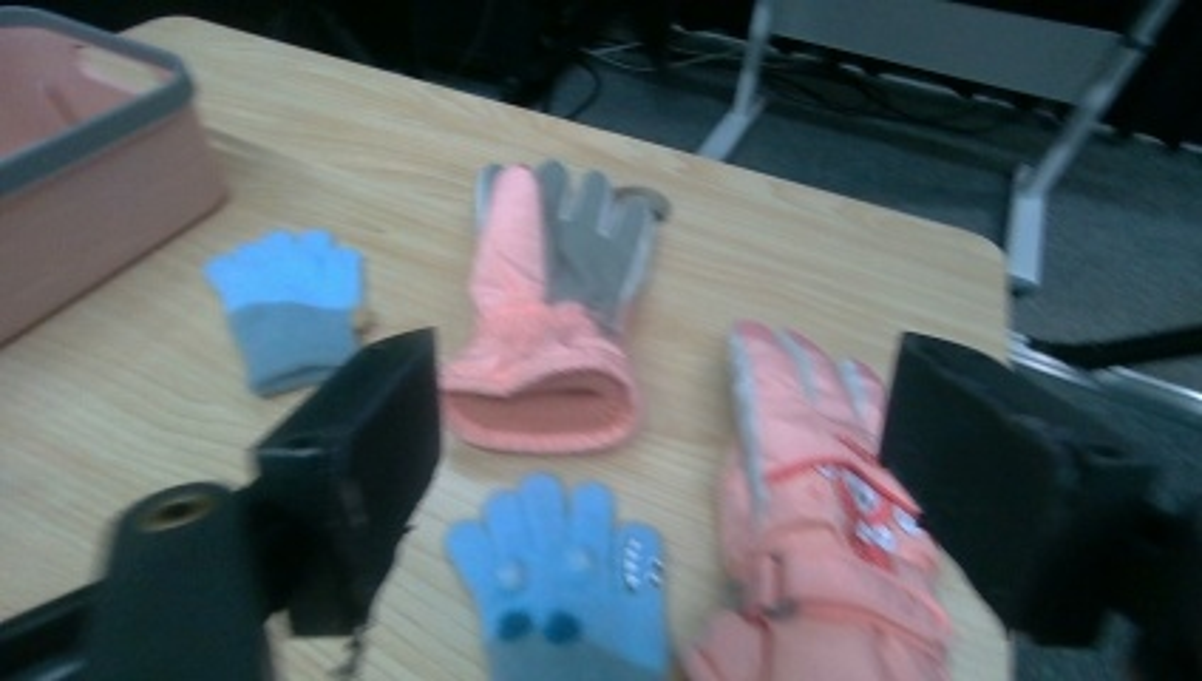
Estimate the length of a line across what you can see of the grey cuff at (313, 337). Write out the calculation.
Actual size ≈ 5.8 cm
Opposite edges: (241, 356), (353, 328)
Apparent size = √((353 − 241)² + (356 − 328)²) = 115 px
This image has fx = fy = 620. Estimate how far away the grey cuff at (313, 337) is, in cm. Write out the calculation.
Depth = focal length × actual size / apparent size = 620 × 5.8 / 115 = 31.3 cm
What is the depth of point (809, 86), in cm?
185.0
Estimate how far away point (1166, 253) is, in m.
1.388
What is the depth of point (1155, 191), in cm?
156.3
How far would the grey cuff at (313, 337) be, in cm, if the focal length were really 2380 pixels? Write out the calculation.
Depth = focal length × actual size / apparent size = 2380 × 5.8 / 115 = 120.0 cm
